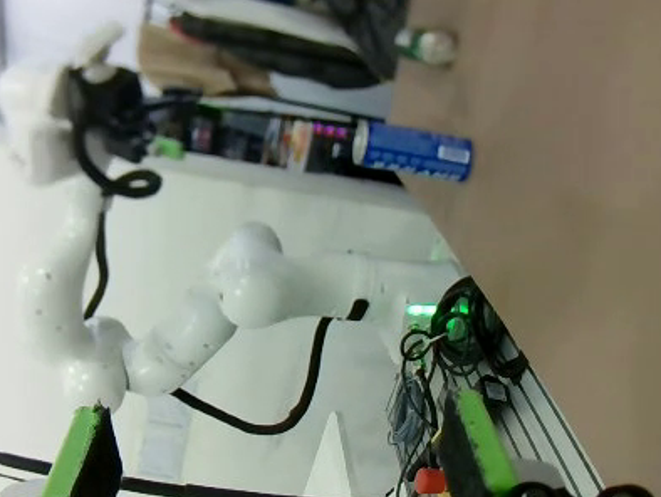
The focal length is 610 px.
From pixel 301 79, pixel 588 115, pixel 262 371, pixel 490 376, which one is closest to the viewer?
pixel 588 115

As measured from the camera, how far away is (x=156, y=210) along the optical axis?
161.4 cm

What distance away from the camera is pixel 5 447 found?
72.46 inches

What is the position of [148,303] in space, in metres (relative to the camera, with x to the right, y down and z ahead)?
(-0.511, 0.157, 1.697)

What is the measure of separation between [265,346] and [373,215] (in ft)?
1.525

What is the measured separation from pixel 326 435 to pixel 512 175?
2.368 ft

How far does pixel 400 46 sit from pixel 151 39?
0.967 metres

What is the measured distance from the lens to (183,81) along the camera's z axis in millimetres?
1611

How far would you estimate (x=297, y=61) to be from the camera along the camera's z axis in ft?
5.029

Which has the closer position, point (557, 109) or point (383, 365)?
point (557, 109)

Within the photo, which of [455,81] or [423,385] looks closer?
[455,81]

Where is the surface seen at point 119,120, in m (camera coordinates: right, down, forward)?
(-0.257, -0.158, 0.720)

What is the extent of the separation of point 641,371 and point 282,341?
1385 mm

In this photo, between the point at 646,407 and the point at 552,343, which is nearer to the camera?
the point at 646,407

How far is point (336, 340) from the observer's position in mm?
1716

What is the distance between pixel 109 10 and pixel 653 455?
1991 mm

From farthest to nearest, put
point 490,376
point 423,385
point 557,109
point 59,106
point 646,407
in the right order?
point 423,385 > point 490,376 > point 59,106 > point 557,109 > point 646,407

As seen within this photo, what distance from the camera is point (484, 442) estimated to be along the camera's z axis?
0.401 feet

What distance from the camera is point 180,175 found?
158.5 centimetres

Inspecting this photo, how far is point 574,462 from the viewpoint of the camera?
0.619 meters

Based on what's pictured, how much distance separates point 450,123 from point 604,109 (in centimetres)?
33.8

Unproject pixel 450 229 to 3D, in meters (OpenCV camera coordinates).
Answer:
(0.143, -0.022, 0.732)

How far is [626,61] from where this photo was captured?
421mm
